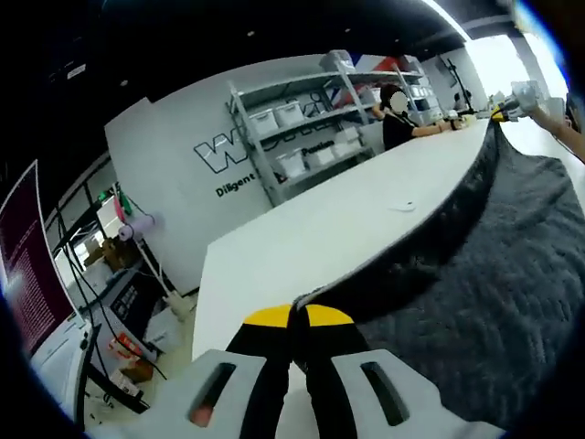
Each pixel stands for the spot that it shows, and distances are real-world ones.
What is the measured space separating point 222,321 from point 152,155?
2451 millimetres

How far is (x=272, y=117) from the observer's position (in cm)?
184.3

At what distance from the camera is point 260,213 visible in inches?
99.51

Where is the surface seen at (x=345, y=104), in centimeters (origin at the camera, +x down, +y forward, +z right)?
(-186.1, 269.8, 80.5)

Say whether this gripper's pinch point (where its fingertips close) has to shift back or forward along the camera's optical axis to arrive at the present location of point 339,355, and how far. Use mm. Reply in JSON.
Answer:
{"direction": "back", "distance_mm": 61}

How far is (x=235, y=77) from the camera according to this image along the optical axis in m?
2.13

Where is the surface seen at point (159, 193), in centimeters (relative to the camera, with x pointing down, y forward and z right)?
(-30.6, 190.2, -164.0)

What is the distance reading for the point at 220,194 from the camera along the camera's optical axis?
7.546ft

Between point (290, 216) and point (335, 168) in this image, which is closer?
point (290, 216)

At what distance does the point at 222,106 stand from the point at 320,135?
1.49 m

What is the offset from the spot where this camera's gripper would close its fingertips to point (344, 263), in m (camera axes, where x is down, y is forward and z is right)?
(0.019, 0.164, 0.077)

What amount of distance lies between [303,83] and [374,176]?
2.16 meters

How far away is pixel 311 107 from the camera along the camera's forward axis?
262.4 centimetres

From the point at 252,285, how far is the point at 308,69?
11.192 feet

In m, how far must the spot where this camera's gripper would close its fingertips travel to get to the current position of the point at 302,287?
0.16

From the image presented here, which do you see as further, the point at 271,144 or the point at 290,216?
the point at 271,144

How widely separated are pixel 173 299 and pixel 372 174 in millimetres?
2188

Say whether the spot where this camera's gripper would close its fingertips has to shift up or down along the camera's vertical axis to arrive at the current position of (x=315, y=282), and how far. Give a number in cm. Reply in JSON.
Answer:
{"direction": "down", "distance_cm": 4.4}

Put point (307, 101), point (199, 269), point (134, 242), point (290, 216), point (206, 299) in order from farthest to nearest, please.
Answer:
point (307, 101)
point (199, 269)
point (134, 242)
point (290, 216)
point (206, 299)

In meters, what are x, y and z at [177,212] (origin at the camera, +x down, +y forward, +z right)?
(-0.075, 2.038, -1.428)

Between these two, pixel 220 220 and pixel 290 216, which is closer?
pixel 290 216

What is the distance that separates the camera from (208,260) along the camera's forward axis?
592mm

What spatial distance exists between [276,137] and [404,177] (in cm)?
228.8

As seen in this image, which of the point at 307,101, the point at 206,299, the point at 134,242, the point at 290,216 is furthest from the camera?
the point at 307,101

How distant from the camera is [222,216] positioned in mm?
2324

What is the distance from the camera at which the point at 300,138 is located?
2.62 metres

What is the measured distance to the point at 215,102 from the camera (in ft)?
6.87
